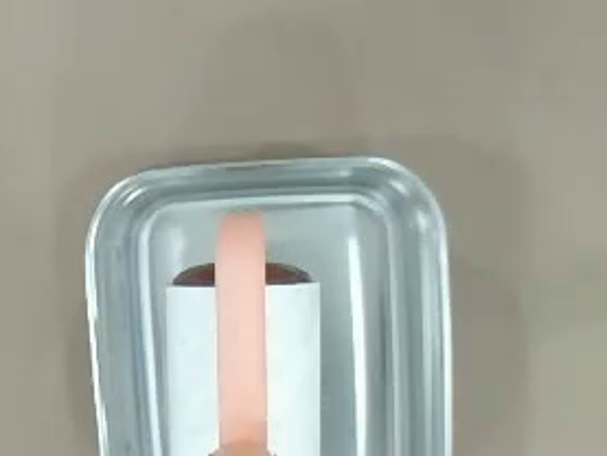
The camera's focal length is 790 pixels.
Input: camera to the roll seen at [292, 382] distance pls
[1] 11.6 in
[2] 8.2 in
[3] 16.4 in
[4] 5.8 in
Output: 2
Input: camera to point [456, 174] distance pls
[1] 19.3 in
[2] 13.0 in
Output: 2
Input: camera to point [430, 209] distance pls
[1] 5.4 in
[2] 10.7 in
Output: 2
